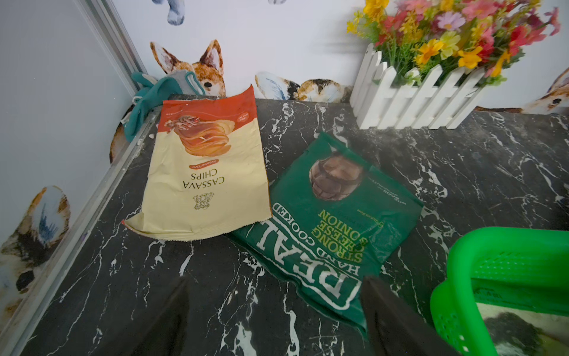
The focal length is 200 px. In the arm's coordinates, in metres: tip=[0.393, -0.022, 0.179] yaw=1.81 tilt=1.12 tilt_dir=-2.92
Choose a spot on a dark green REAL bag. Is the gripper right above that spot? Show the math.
Dark green REAL bag: at (332, 216)
Where the gripper would land: (273, 315)
Error right in the picture: about 0.076 m
Error up in the picture: about 0.102 m
Picture right, in the arm's axes = (cos(yaw), sin(yaw)) = (cos(1.81), sin(1.81)) = (-0.237, 0.972)
Picture up, in the arm's axes = (-sin(yaw), cos(yaw)) = (-0.972, -0.237)
Move = error right * picture right + error up * picture up = 0.076 * (-0.237, 0.972) + 0.102 * (-0.972, -0.237) = (-0.117, 0.050) m
New position = tip + move = (0.393, -0.022) + (-0.117, 0.050) = (0.276, 0.028) m
Distance to move = sqrt((-0.117)^2 + 0.050^2) = 0.127 m
Lined up (within 0.02 m)? 0.127 >= 0.02, so no
